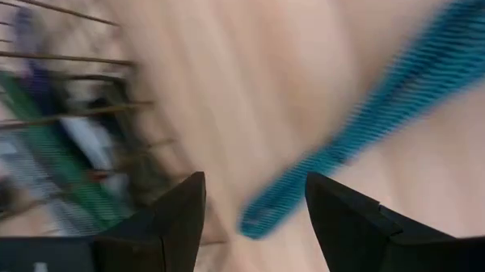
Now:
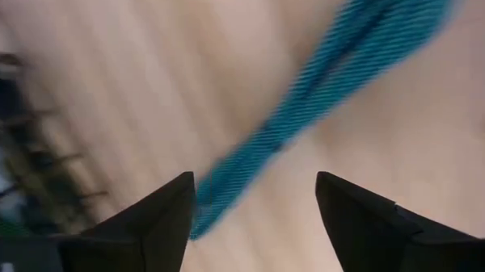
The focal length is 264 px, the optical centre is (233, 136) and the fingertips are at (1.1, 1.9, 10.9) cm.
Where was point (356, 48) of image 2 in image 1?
[419, 76]
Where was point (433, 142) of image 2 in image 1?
out of view
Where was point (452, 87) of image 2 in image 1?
out of view
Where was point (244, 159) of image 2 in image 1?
[308, 169]
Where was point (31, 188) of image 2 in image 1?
[131, 167]
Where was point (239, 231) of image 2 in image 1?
[296, 234]
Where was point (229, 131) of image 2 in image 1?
[297, 143]
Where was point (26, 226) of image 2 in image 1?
[123, 202]
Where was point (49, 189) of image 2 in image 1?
[144, 169]
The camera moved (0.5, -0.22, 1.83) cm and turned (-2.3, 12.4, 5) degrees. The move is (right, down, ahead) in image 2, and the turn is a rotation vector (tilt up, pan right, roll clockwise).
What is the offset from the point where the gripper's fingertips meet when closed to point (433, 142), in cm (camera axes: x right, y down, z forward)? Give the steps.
In image 1: out of view, so can't triangulate
Estimated depth ≈ 11.4 cm
Right of the camera = (x - centre x) * depth / focal length = (433 - 233) * 11.4 / 264 = 8.6 cm
Down from the camera = (y - centre y) * depth / focal length = (142 - 136) * 11.4 / 264 = 0.3 cm
Offset = (right, down, depth) - fingertips = (8.6, 0.3, 11.4) - (1.1, 1.9, 10.9) = (7.5, -1.6, 0.5) cm
Between the fingers? no
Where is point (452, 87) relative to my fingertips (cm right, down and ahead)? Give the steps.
In image 1: out of view, so can't triangulate
Estimated depth ≈ 10.5 cm
Right of the camera = (x - centre x) * depth / focal length = (452 - 233) * 10.5 / 264 = 8.7 cm
Down from the camera = (y - centre y) * depth / focal length = (87 - 136) * 10.5 / 264 = -1.9 cm
Offset = (right, down, depth) - fingertips = (8.7, -1.9, 10.5) - (1.1, 1.9, 10.9) = (7.6, -3.8, -0.4) cm
Between the fingers? no
